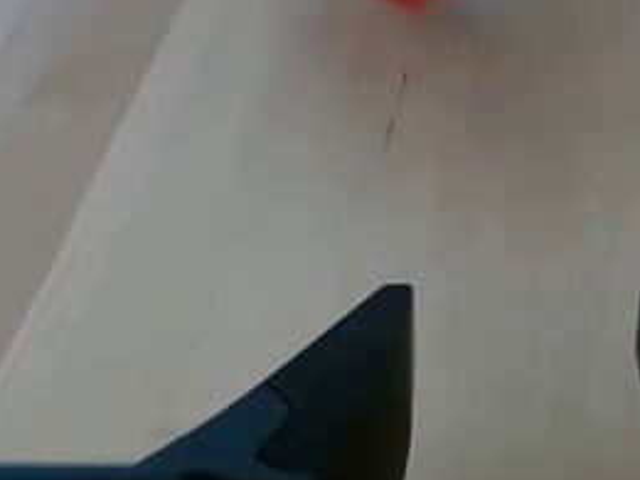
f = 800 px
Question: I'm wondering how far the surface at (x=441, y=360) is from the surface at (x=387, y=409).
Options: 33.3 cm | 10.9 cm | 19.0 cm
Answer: 10.9 cm

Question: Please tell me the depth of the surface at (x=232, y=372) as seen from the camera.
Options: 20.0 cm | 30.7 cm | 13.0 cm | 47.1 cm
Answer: 20.0 cm

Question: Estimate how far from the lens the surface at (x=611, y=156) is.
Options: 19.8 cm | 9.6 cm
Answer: 19.8 cm

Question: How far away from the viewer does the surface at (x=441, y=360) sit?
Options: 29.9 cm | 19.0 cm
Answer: 19.0 cm

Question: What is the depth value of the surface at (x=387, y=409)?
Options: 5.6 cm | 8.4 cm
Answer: 8.4 cm

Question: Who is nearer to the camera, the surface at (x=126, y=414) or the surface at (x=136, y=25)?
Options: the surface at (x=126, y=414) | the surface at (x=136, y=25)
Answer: the surface at (x=126, y=414)

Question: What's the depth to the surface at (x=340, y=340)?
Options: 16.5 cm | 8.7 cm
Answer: 8.7 cm

